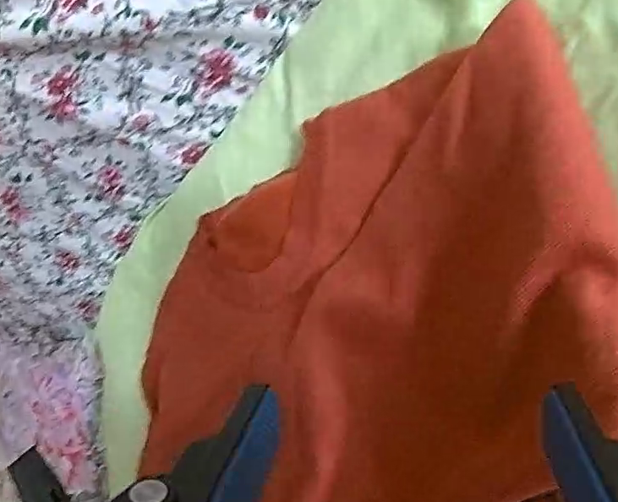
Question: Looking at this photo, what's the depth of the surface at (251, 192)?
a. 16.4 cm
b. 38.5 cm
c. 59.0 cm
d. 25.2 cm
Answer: b

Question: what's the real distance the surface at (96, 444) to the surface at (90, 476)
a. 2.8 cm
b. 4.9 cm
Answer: b

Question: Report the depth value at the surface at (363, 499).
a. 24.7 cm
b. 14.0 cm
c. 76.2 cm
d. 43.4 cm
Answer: a

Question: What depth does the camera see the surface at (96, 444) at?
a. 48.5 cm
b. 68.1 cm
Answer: b

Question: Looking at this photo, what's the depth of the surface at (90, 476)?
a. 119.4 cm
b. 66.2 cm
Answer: b

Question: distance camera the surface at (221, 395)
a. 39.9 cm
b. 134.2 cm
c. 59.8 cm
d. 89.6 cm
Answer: a

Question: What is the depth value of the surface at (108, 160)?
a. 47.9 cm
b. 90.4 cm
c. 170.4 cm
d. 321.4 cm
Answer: a

